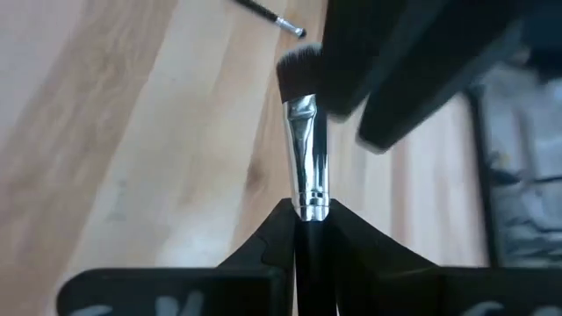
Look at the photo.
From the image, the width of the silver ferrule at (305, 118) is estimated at 0.5 inches.
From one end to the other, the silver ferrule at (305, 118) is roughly 1.5 inches.
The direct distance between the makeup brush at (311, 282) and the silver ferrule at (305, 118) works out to 1.9 inches.
